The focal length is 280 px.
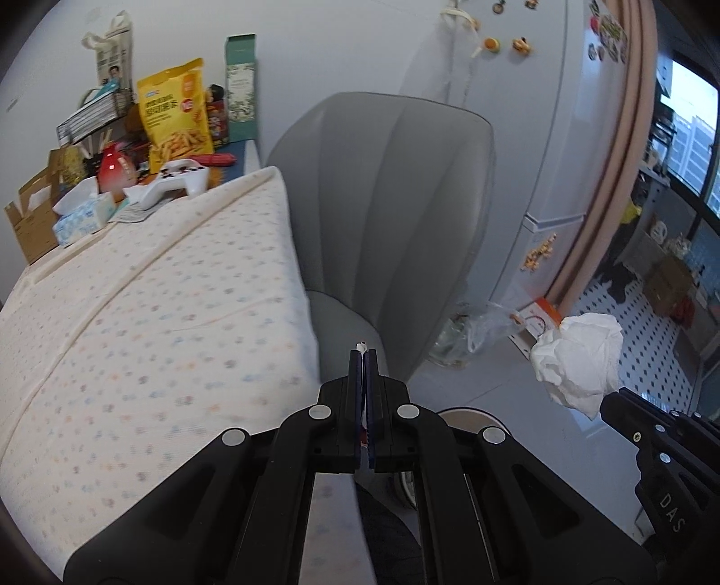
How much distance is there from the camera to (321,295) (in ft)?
2.206

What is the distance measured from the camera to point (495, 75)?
2.040 feet

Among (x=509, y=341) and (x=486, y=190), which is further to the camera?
(x=509, y=341)

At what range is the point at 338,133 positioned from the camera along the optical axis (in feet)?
1.635

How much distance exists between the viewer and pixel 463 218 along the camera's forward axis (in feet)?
1.115

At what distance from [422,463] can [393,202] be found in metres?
0.463

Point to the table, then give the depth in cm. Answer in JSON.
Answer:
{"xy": [157, 315], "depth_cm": 23.0}

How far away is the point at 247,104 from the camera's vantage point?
25.68 inches

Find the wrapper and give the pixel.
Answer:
(361, 346)

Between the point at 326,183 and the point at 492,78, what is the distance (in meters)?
0.705

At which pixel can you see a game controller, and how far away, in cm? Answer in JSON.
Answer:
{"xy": [173, 182], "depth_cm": 39.5}

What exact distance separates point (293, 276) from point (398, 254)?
0.798ft

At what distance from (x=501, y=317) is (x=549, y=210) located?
400mm

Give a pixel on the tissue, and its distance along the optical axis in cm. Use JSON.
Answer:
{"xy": [579, 359], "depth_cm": 10.9}

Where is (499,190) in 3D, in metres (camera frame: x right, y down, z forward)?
(0.481, -0.338, 0.824)

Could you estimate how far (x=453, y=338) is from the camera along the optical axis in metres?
0.947

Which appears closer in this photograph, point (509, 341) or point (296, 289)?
point (296, 289)

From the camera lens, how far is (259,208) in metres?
0.388

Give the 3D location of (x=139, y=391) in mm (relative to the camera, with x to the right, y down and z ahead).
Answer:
(-189, 89, 169)

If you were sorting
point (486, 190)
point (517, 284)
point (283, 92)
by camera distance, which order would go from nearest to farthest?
1. point (486, 190)
2. point (283, 92)
3. point (517, 284)

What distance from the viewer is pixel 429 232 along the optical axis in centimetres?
41.0
